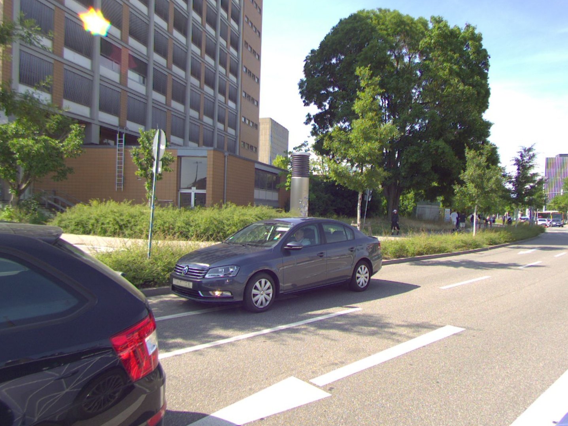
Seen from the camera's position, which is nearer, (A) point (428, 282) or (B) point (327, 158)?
(A) point (428, 282)

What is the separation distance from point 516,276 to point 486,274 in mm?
680

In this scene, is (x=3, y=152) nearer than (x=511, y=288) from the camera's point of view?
No

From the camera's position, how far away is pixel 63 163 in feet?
87.9

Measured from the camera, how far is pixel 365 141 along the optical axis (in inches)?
484

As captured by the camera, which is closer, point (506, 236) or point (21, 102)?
point (21, 102)

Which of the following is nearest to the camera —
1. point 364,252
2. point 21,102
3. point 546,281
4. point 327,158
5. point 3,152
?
point 21,102

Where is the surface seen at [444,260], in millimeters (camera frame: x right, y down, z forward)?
(5610, 1616, 14055)

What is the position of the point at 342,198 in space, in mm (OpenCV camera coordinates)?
(6567, -1533, 45064)

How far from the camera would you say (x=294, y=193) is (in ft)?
65.8

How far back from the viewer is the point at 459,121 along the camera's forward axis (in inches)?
1406

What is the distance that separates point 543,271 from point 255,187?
2233 centimetres

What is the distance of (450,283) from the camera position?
29.9 feet

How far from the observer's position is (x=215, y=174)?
25.0 metres

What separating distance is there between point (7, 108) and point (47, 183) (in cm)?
2442

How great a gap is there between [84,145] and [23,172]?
454 cm

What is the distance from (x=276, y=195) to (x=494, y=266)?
24.4 m

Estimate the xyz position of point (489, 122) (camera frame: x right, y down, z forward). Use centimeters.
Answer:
(1573, -668, 3093)

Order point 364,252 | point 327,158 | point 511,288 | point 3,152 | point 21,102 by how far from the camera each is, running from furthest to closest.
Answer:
point 3,152 > point 327,158 > point 511,288 > point 364,252 > point 21,102

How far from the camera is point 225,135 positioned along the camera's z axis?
53191 millimetres

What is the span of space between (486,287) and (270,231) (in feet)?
16.1

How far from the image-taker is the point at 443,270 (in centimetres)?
1118

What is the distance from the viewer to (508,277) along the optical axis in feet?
33.4
